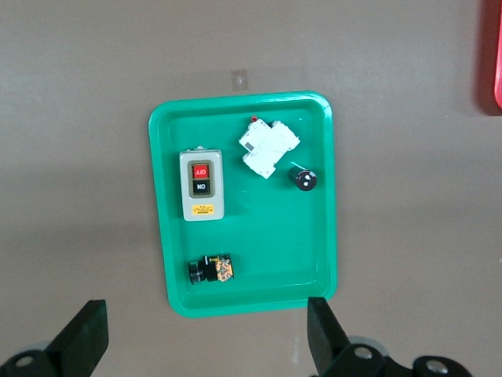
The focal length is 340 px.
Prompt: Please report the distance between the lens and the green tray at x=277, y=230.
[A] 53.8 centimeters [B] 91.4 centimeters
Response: A

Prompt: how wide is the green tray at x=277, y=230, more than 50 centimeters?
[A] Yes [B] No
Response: B

